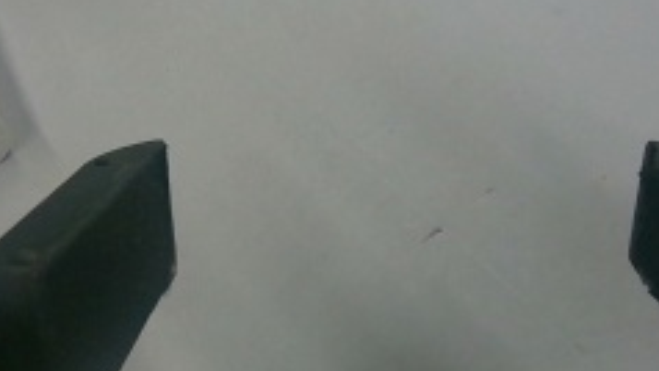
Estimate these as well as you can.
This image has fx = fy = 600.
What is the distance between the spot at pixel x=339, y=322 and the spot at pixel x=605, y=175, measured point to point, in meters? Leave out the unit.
0.078
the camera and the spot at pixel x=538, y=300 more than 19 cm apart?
no
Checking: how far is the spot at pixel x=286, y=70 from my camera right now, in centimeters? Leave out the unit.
18.3
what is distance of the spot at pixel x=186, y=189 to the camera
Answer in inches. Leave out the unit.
6.7
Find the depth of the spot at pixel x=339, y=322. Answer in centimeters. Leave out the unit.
14.8
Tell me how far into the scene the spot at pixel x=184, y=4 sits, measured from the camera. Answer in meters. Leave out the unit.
0.201
